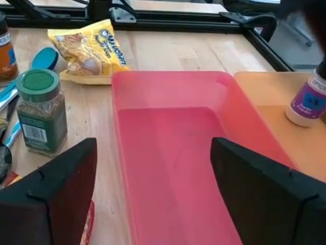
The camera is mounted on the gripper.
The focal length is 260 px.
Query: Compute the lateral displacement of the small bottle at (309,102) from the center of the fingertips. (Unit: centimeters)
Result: right 26.7 centimeters
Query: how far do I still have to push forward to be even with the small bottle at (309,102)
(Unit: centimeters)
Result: 27.3 centimeters
